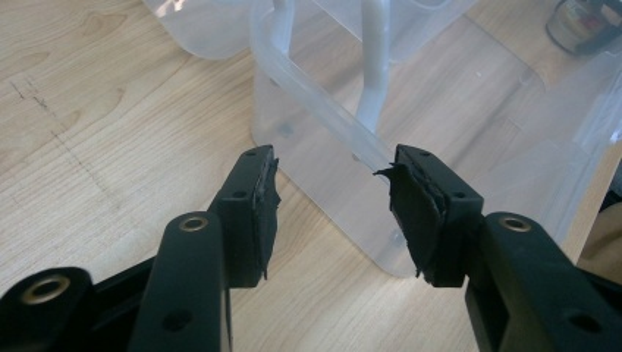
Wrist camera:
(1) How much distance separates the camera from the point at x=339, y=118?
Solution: approximately 14.8 centimetres
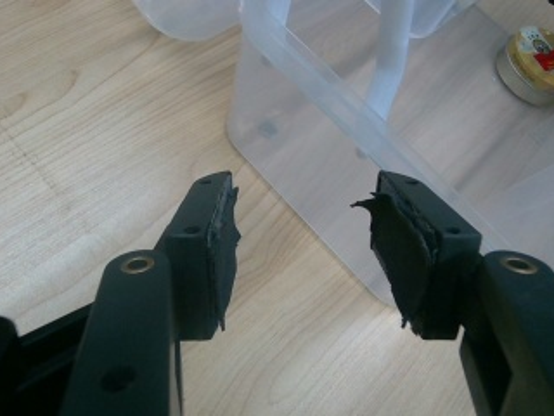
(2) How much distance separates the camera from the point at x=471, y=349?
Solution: approximately 7.4 centimetres
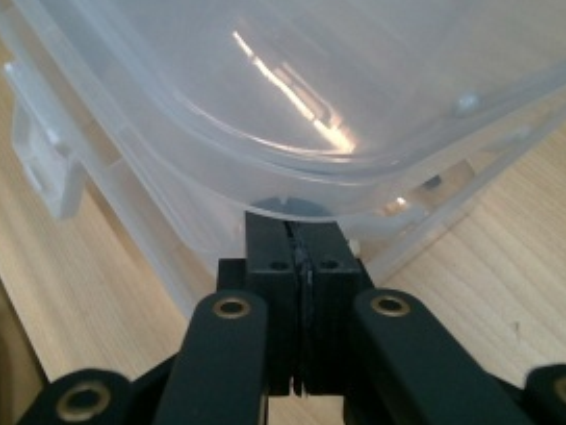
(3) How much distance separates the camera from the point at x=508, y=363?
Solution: approximately 24.0 centimetres
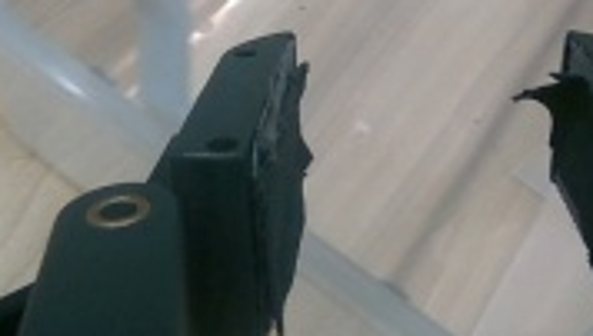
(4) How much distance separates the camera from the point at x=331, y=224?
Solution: approximately 24.3 centimetres
